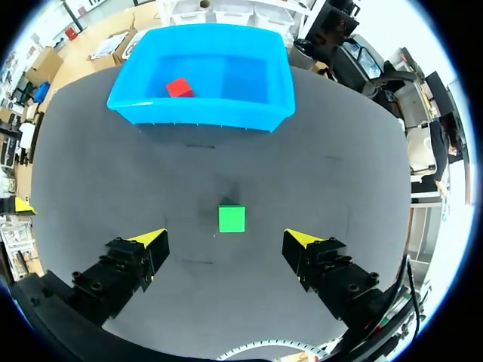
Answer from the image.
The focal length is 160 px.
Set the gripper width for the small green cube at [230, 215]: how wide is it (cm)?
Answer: 2.8
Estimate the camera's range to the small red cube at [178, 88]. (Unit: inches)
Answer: 7.2
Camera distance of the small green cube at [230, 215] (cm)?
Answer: 17.3
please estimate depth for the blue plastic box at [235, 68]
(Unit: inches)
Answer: 8.8
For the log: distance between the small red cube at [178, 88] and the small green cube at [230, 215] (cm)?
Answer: 17.6
